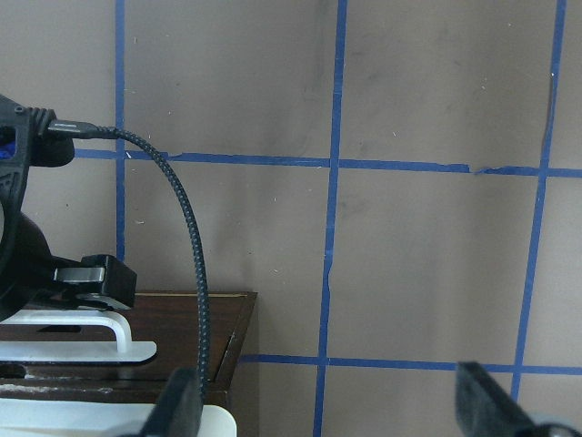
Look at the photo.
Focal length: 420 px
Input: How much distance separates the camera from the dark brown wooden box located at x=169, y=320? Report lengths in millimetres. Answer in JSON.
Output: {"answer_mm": 415}
